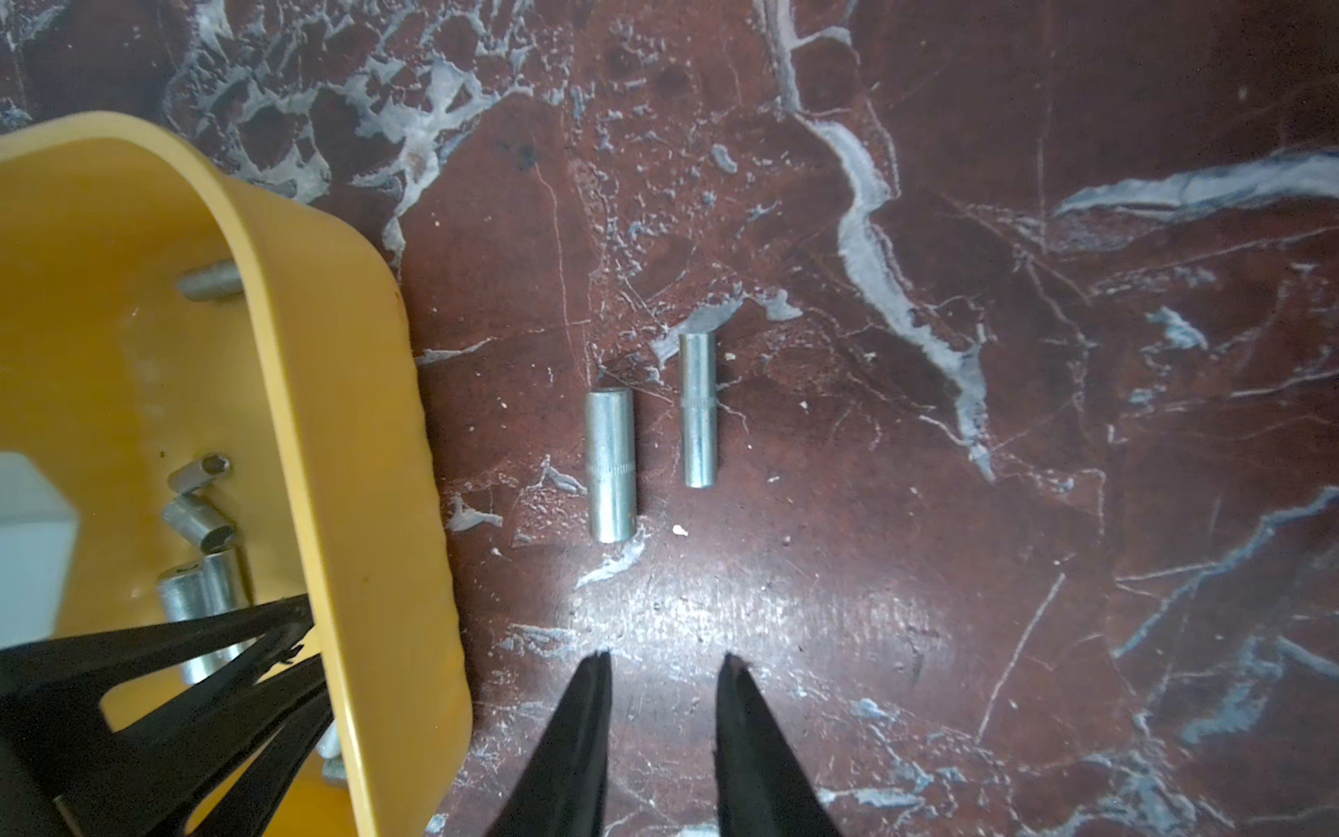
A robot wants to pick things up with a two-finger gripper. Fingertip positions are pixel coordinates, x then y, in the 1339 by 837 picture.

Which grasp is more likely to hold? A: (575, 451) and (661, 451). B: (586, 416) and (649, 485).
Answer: A

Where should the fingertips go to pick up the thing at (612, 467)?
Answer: [[567, 455], [671, 461]]

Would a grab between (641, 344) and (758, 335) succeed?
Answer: Yes

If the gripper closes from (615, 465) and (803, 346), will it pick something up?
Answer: No

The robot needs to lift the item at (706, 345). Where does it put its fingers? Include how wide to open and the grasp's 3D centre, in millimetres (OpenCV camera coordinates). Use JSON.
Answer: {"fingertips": [[699, 288], [708, 522]], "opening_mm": 75, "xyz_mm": [15, -1, 160]}

